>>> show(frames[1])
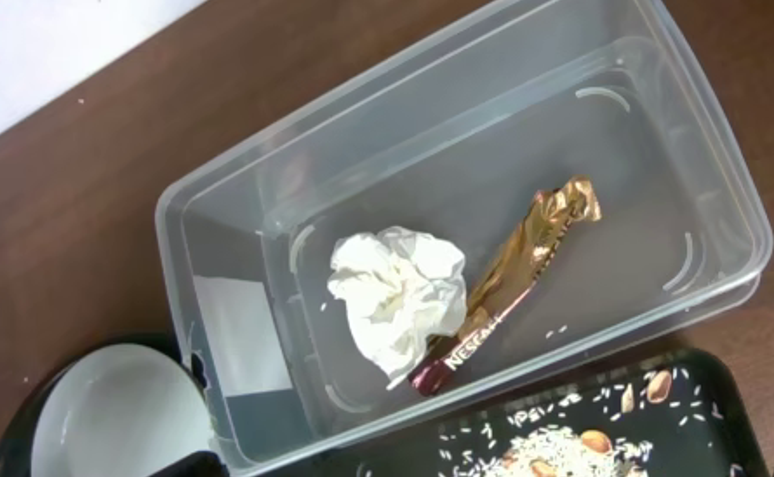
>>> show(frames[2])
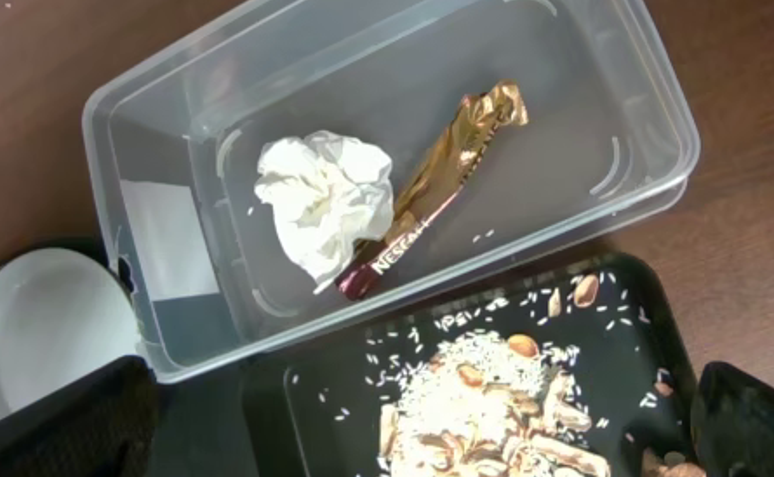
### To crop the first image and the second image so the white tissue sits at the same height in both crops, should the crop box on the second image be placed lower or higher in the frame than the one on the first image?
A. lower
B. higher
B.

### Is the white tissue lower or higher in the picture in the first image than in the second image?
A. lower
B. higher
A.

